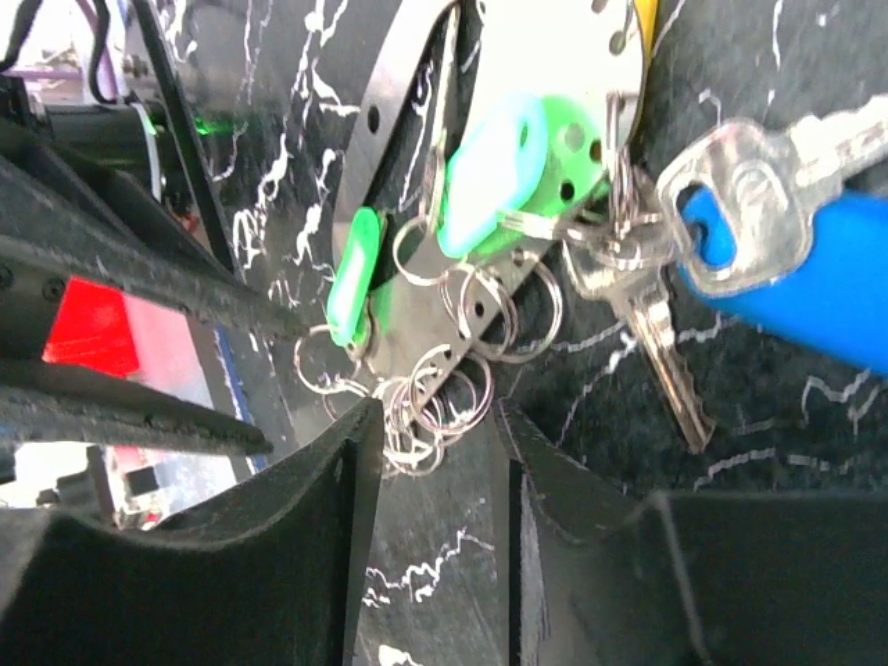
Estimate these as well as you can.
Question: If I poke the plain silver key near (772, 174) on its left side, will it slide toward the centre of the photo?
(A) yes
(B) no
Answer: B

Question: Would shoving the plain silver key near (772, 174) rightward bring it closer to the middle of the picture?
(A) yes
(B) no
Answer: B

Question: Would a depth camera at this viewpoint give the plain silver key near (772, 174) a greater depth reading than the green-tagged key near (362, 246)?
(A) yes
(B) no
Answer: B

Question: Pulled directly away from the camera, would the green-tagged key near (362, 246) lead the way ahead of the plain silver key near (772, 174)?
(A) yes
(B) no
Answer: A

